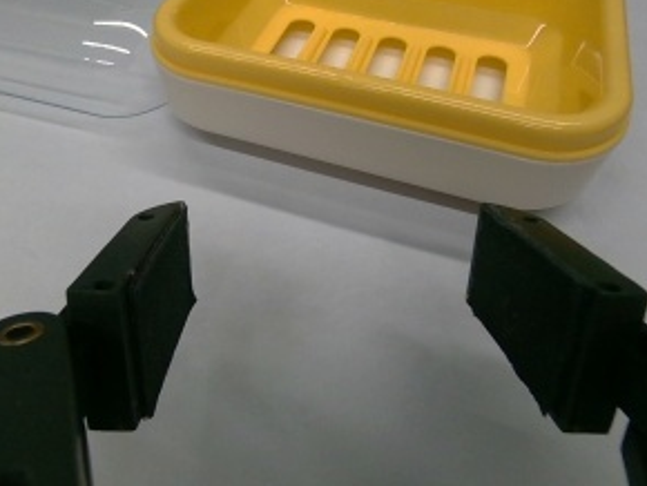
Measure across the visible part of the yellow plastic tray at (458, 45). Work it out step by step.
Real span ≈ 12.6 cm
Edges: (157, 56), (628, 56)
Apparent span = 628 - 157 = 471 px
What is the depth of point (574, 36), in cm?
15.6
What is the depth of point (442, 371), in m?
0.112
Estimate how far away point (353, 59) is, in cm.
16.7
